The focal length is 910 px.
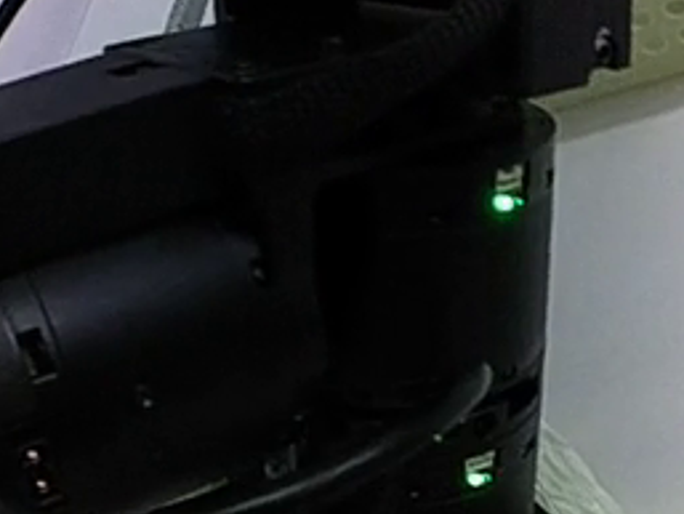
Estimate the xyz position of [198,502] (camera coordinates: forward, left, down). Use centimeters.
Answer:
(13.1, 2.2, 3.6)

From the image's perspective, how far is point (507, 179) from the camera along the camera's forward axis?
14.9 centimetres

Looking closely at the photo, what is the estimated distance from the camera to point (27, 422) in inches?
4.39

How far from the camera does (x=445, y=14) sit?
118mm

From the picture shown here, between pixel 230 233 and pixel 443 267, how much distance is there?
0.037 m

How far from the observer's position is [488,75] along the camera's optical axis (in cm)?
12.5

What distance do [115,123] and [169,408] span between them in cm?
3.9

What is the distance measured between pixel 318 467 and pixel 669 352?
0.183 meters

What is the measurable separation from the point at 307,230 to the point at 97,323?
1.30 inches

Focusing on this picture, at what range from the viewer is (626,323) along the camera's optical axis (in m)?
0.300

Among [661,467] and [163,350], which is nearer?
[163,350]

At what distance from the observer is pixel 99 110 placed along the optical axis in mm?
117

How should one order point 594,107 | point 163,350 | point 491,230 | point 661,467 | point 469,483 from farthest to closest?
point 594,107 → point 661,467 → point 469,483 → point 491,230 → point 163,350

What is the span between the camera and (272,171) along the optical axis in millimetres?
125

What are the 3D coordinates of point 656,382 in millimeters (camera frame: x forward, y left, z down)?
(283, -103, 41)

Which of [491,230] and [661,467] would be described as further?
[661,467]

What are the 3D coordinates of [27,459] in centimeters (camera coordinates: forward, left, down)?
(11.3, 4.2, 2.7)

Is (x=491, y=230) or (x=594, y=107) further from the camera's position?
(x=594, y=107)

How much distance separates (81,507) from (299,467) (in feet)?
0.119

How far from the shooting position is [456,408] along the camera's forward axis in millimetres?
153

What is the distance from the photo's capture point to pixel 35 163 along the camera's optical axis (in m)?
0.114

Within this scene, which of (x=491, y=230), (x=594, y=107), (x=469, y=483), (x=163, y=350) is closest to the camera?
(x=163, y=350)

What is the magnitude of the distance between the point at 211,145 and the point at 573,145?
0.257 meters
